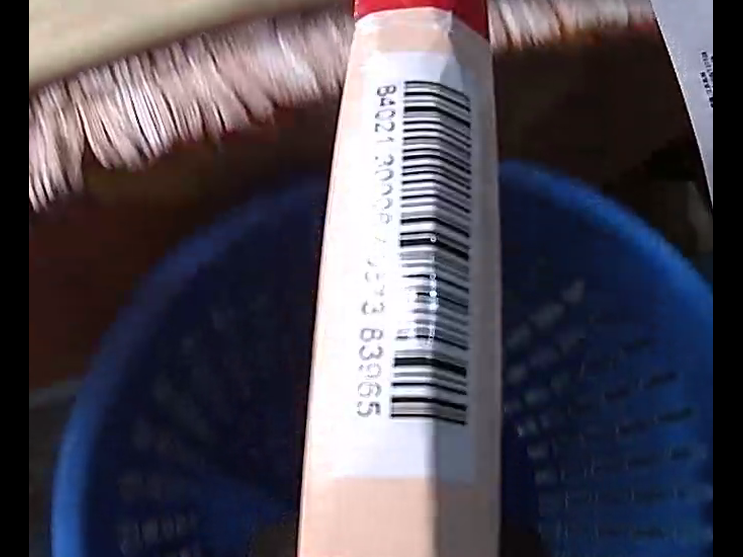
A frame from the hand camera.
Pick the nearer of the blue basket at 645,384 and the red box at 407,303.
the red box
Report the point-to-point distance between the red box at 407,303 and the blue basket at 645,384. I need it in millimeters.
235 mm
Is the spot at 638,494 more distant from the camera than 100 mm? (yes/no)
yes
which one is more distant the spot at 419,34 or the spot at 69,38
the spot at 69,38
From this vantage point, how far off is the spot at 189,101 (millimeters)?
141 mm
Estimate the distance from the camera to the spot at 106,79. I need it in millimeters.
139 mm
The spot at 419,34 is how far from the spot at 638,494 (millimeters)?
268 mm
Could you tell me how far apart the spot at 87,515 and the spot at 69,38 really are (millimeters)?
127 mm
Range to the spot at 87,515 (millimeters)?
152 mm
